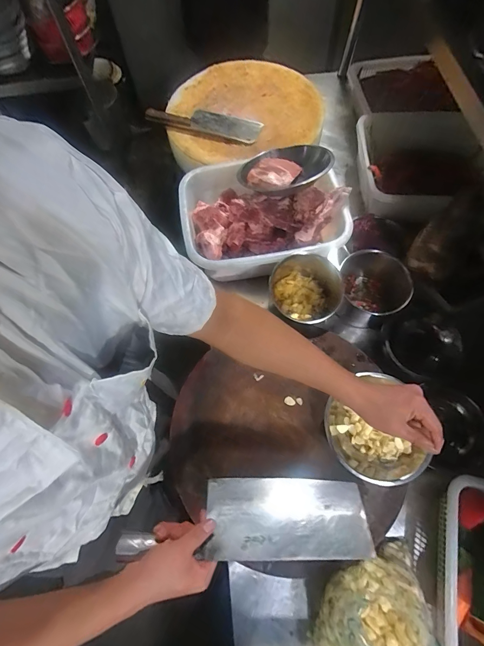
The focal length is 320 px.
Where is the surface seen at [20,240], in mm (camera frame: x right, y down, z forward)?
(-143, -53, 207)

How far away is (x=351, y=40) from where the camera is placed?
3.411 feet

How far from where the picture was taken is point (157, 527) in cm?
42.8

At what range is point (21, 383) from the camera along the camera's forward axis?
203mm

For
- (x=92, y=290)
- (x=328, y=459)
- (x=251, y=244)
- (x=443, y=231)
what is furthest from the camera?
(x=251, y=244)

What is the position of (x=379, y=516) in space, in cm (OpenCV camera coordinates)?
(22.9, 32.2, 53.5)

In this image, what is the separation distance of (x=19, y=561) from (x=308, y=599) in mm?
489

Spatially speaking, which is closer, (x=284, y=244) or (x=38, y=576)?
(x=38, y=576)

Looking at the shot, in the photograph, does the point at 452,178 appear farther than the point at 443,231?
Yes

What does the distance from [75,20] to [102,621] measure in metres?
2.020

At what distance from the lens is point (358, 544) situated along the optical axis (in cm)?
43.1

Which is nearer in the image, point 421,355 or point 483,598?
point 483,598

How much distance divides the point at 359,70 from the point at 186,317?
1.017m

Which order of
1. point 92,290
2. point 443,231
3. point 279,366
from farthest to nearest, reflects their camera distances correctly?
point 443,231 > point 279,366 > point 92,290

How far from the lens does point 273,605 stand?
555 millimetres

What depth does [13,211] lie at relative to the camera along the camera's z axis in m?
0.200

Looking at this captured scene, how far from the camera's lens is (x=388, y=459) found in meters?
0.565

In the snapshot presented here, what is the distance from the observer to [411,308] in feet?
2.283

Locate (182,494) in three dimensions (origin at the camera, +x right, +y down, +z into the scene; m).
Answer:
(-0.103, 0.295, 0.551)

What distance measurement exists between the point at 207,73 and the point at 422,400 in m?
1.106

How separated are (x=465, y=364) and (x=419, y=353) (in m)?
0.085

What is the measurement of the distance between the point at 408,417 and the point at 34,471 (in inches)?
16.99

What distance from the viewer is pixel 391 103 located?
0.981m
